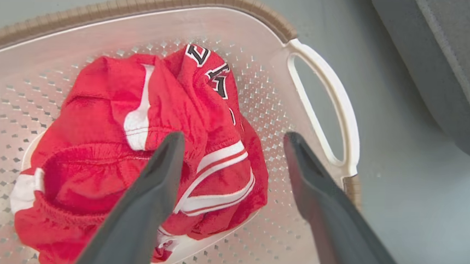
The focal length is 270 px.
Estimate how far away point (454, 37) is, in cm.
27.9
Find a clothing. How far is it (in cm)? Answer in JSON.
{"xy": [102, 95], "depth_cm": 21.4}
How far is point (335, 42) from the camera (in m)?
0.411
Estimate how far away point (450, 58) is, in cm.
29.0
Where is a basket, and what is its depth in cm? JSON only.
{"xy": [112, 5], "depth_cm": 18.3}
